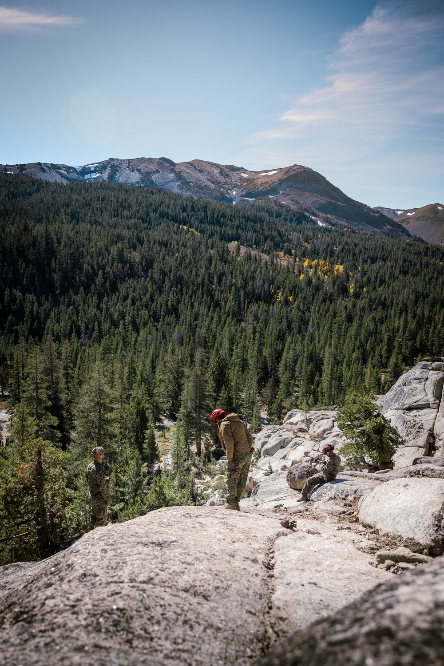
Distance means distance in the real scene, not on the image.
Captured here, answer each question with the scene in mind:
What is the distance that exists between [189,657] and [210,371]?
5988 centimetres

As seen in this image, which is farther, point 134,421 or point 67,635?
point 134,421

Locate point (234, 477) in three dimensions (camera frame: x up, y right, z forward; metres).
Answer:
(-4.24, 0.37, 9.51)

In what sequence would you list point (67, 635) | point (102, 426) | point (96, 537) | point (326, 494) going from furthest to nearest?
point (102, 426) > point (326, 494) > point (96, 537) > point (67, 635)

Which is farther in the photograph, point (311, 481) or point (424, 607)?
point (311, 481)

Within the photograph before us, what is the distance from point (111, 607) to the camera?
3.52m

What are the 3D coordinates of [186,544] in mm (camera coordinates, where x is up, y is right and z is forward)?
(-3486, -589, 5344)

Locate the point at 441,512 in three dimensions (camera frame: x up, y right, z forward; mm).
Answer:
(-3243, 3966, 5871)

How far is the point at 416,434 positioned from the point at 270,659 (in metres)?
26.9

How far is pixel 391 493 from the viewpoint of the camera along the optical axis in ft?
25.0

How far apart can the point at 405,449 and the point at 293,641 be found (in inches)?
924

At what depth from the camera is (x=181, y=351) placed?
7462cm

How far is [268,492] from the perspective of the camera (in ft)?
49.1

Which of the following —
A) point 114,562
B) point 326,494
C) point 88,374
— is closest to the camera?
point 114,562

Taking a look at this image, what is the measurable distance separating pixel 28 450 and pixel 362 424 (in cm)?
1662

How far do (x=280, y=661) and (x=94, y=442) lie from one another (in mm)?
26014

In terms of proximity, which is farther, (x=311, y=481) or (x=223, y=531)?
(x=311, y=481)

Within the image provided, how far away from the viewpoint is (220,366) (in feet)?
149

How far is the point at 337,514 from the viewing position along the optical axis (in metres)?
8.61

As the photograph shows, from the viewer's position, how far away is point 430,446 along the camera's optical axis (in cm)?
2155

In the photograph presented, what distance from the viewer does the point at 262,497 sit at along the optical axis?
1451 cm

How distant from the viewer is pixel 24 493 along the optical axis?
14352mm

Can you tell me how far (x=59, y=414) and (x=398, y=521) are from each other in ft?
120
